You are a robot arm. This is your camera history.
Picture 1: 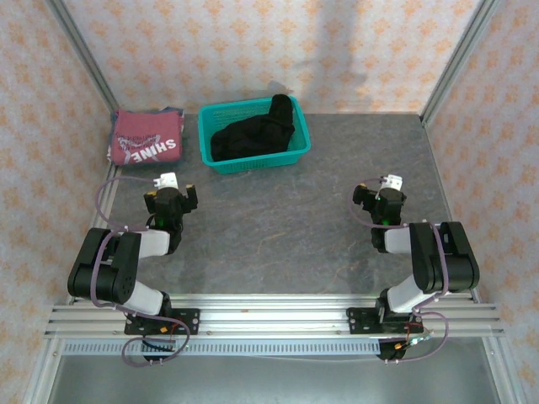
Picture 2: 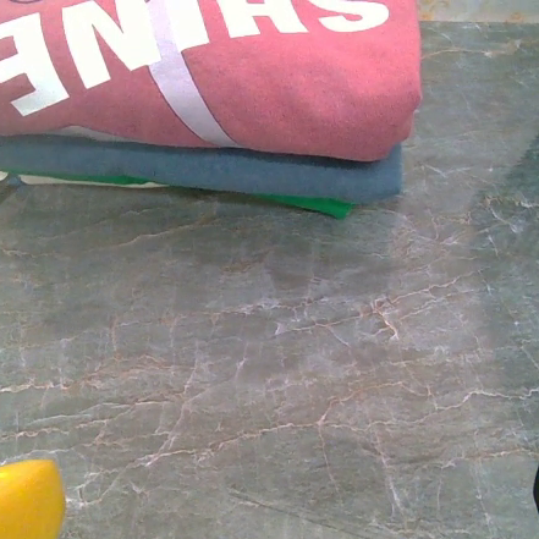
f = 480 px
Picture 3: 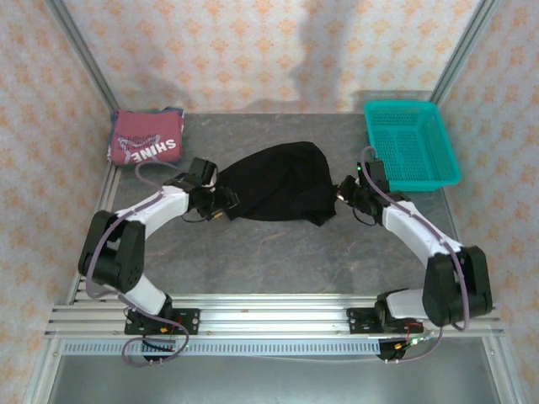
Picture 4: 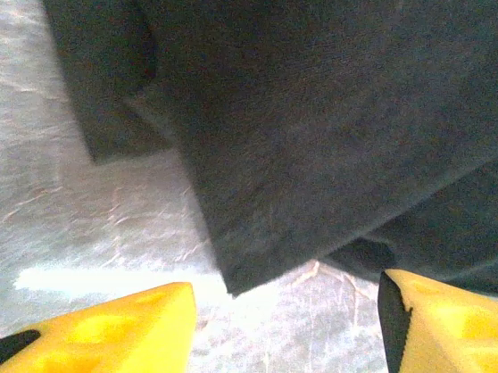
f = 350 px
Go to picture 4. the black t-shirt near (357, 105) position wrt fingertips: right 3.0 centimeters, up 2.8 centimeters and forward 7.4 centimeters
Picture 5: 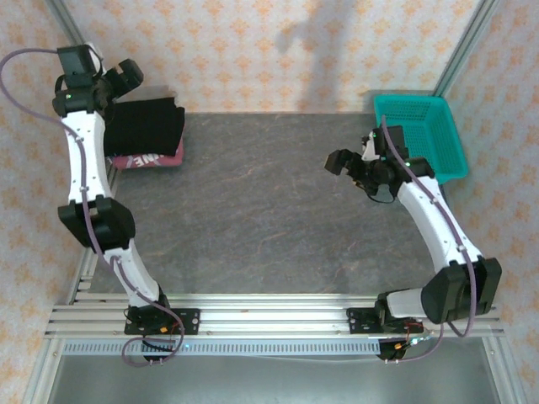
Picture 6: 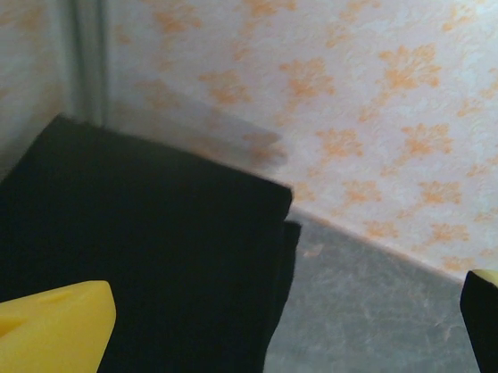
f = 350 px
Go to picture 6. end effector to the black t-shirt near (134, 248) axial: 16.6 centimeters
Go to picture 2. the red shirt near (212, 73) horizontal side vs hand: left
